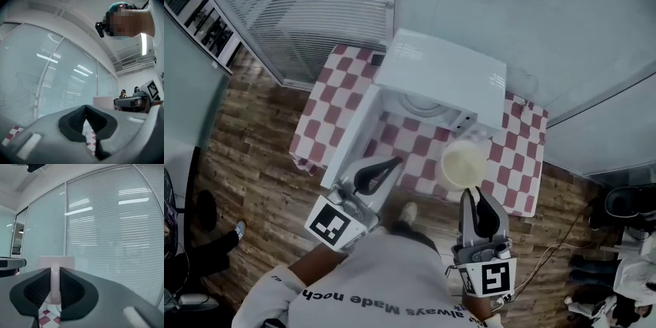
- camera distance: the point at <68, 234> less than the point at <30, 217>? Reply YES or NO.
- YES.
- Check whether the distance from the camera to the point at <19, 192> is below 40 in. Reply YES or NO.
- NO.
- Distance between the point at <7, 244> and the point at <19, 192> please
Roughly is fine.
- 93 in.
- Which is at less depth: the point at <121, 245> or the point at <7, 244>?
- The point at <121, 245>.
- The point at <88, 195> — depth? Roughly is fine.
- 33 in.
